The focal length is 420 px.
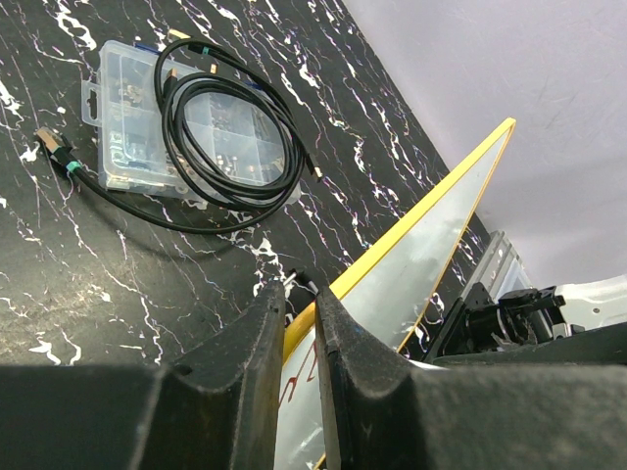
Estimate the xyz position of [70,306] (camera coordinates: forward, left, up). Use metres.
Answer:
(0.316, 0.185, -0.055)

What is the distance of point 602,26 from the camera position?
0.63 m

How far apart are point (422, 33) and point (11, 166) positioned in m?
0.71

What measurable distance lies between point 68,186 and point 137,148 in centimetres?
6.5

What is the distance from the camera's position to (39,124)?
35.0cm

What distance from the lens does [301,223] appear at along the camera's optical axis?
51.0cm

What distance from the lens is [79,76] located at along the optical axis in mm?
391

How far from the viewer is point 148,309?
0.35 meters

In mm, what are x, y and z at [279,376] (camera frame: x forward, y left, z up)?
(116, 9, -39)

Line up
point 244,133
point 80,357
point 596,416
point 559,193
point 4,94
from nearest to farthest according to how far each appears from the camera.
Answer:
point 596,416 < point 80,357 < point 4,94 < point 244,133 < point 559,193

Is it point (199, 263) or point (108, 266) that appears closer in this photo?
point (108, 266)

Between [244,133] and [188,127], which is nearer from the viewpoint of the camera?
[188,127]

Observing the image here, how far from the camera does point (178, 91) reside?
39.5 cm

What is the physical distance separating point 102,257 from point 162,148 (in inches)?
4.18

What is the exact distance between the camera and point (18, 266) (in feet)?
0.99

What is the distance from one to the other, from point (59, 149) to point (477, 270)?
0.66m

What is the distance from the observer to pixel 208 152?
403mm
